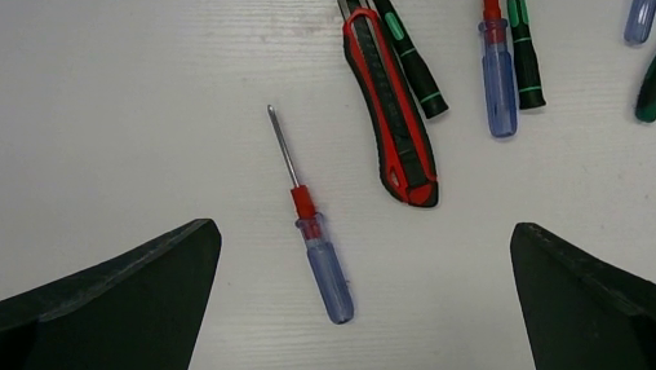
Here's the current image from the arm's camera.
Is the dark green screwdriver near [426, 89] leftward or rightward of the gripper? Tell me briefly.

Looks like right.

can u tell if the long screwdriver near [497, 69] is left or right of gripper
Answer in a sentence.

I'm going with right.

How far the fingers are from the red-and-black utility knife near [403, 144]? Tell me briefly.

Estimated at 202 millimeters.

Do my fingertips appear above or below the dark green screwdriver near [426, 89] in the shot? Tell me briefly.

The fingertips appear below the dark green screwdriver near [426, 89] in the shot.

